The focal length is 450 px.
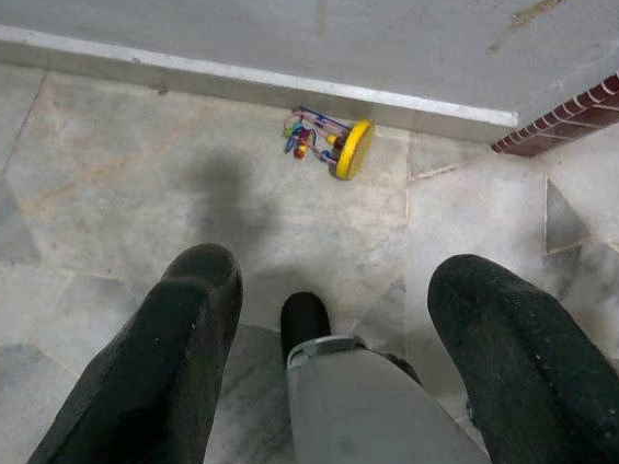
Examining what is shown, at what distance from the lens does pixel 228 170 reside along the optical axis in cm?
65.7

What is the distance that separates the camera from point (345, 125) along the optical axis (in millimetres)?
653

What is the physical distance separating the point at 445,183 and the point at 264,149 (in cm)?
27.2

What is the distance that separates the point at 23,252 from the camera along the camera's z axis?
644mm

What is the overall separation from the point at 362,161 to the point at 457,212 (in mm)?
162

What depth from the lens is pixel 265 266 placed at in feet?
2.134

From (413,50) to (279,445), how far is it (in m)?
0.539

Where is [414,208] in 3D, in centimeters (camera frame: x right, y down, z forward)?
(15.5, -3.5, 66.0)

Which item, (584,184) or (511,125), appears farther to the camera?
(584,184)

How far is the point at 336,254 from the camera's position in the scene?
653 millimetres

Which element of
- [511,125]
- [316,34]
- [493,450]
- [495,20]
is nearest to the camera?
[493,450]

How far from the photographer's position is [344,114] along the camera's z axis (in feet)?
2.086

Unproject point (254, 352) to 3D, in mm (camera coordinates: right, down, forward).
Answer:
(-79, 174, 640)

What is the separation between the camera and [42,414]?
62.8 centimetres

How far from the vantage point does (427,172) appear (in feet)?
2.174

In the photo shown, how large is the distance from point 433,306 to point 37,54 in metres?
0.703

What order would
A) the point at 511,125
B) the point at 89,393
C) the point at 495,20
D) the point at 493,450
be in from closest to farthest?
the point at 89,393 < the point at 493,450 < the point at 495,20 < the point at 511,125

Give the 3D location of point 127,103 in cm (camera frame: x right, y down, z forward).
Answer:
(-27.2, -19.3, 66.1)

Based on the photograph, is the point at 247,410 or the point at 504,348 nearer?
the point at 504,348

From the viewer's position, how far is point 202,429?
7.6cm

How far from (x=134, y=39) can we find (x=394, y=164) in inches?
15.24

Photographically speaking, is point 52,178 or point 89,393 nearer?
point 89,393

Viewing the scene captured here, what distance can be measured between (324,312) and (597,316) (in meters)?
0.405
